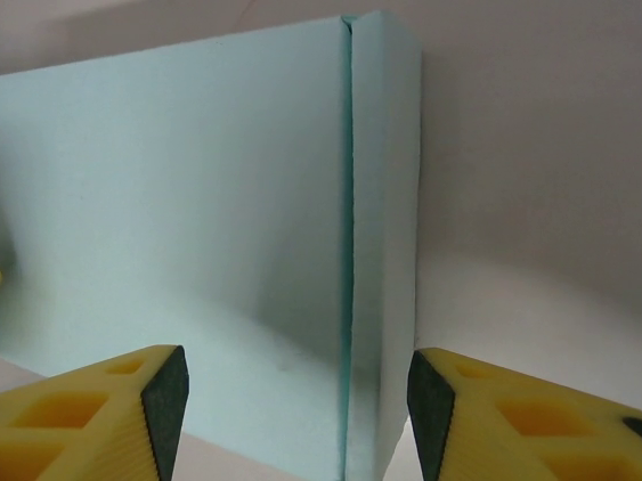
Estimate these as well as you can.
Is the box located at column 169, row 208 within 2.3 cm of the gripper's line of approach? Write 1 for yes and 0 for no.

0

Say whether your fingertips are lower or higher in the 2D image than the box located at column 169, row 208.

lower

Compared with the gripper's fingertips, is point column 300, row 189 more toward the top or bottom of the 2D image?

top

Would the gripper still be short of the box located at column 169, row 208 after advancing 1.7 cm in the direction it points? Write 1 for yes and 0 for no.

1

